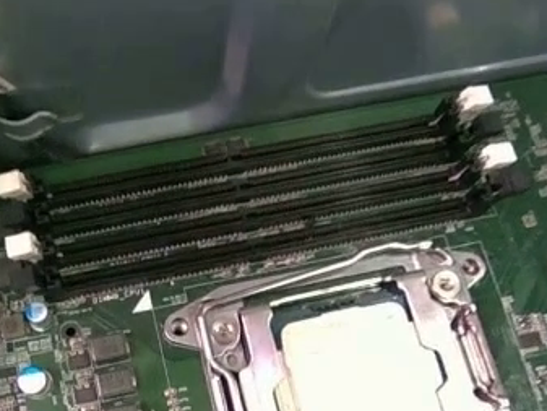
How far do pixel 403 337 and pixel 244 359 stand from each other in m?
0.05

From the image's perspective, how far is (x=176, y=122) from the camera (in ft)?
0.70

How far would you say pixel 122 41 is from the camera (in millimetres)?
170

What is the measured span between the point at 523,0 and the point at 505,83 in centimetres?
4.2

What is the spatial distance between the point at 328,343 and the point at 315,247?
3.3cm

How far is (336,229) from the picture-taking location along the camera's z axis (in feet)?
0.69

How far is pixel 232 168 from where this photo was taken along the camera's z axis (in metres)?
0.21

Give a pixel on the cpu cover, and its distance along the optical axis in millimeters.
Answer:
(463,346), 197 millimeters

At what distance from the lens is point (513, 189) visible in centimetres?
20.7

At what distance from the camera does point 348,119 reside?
0.23 m

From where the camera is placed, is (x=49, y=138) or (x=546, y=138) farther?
(x=546, y=138)

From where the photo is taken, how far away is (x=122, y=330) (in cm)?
18.7

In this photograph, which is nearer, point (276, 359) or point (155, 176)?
point (276, 359)

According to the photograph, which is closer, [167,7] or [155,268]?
[167,7]

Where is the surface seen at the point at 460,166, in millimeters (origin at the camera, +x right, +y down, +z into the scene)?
(58, -12, 219)

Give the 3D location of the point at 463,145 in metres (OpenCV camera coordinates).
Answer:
(0.059, -0.018, 0.219)

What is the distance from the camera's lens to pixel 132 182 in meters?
0.20

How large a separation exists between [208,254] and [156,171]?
0.105 ft
